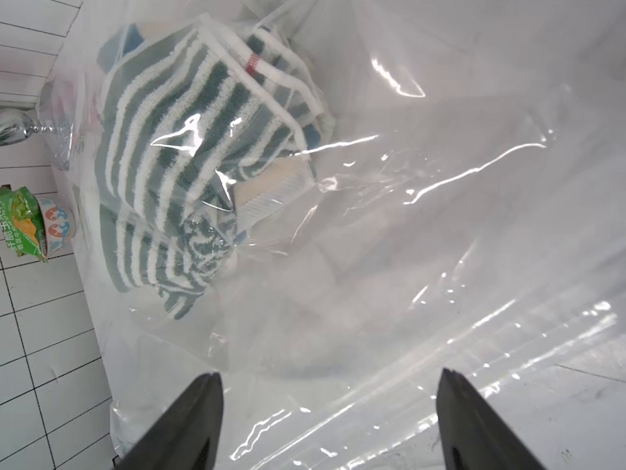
Right now, the zip-seal strip at (509, 342) is 173mm from the gripper tips.
